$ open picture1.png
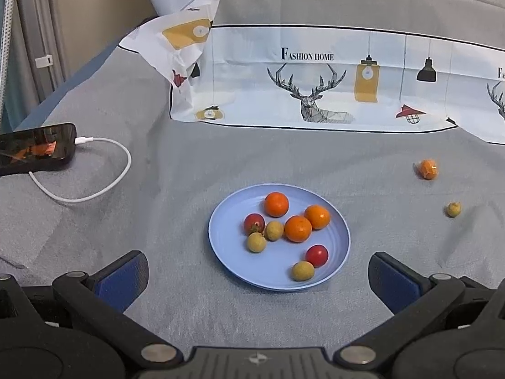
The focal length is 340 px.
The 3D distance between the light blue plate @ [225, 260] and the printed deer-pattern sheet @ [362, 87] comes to 58.5 cm.
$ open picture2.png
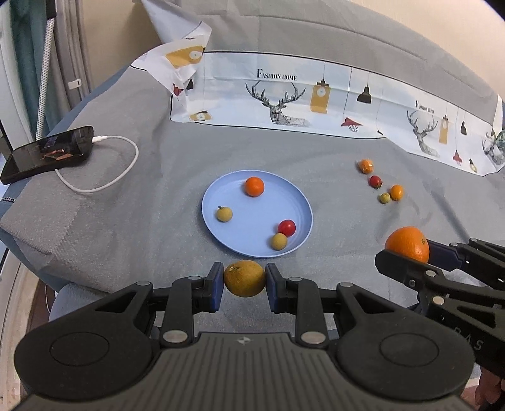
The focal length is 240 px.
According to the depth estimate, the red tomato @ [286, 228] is 39.0 cm from the camera.
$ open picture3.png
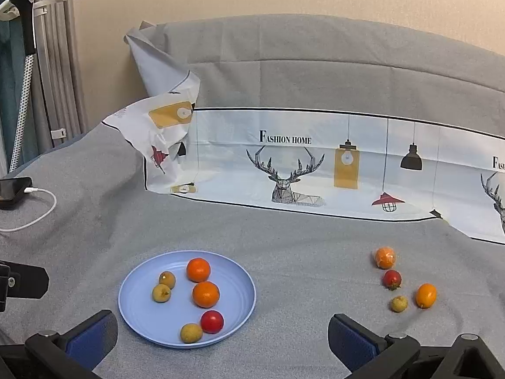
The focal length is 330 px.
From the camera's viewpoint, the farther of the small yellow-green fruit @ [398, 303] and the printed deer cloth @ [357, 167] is the printed deer cloth.
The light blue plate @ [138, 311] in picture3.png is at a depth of 45.2 cm.
